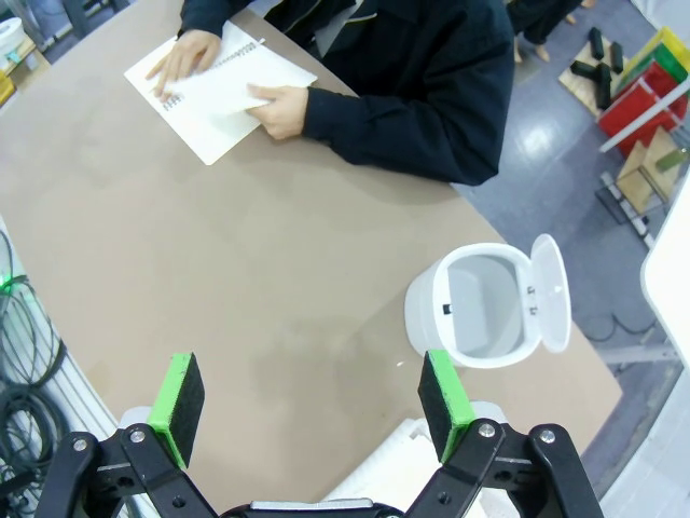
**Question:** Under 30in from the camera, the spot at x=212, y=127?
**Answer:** yes

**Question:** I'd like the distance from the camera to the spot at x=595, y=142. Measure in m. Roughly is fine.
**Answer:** 1.64m

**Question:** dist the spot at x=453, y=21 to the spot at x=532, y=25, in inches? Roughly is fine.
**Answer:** 65in

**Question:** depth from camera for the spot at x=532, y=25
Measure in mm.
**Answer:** 1566mm

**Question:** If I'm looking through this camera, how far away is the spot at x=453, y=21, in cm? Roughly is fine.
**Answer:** 43cm

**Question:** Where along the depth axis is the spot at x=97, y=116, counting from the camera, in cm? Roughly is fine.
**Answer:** 55cm

